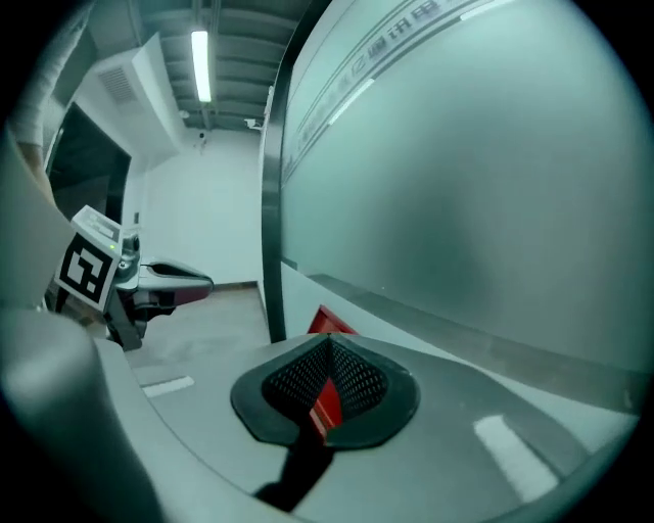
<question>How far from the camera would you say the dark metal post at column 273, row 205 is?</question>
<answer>91.1 centimetres</answer>
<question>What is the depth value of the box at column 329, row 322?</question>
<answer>39.5 centimetres</answer>
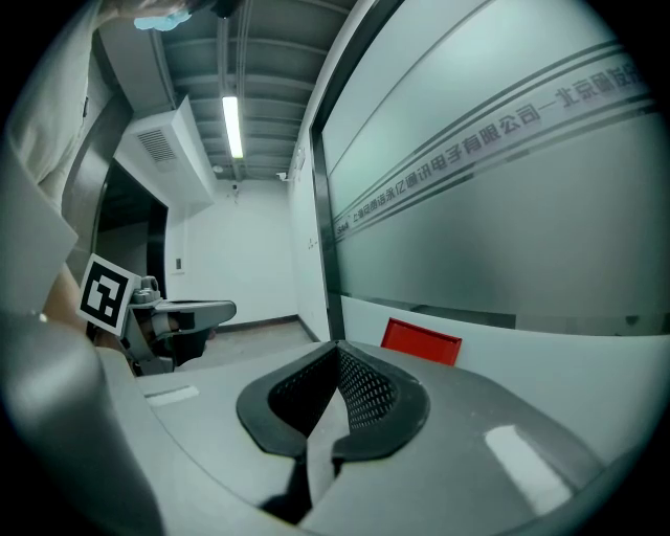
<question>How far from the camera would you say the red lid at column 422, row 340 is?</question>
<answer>57.6 centimetres</answer>
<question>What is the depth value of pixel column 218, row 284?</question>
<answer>268.7 centimetres</answer>
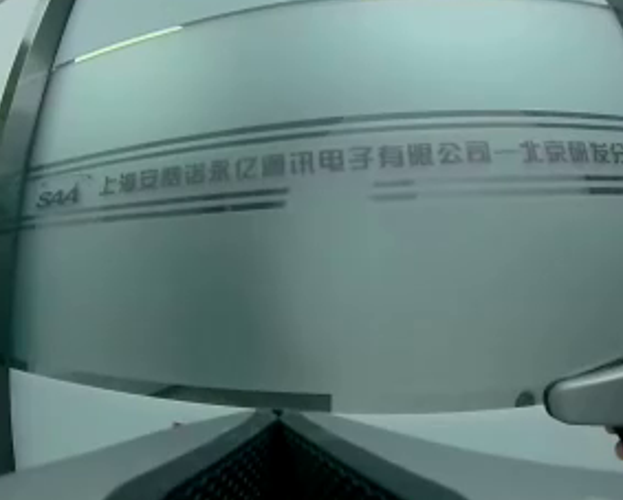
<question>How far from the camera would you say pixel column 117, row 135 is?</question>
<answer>83.3 centimetres</answer>
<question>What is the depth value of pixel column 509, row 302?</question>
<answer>66.0 centimetres</answer>
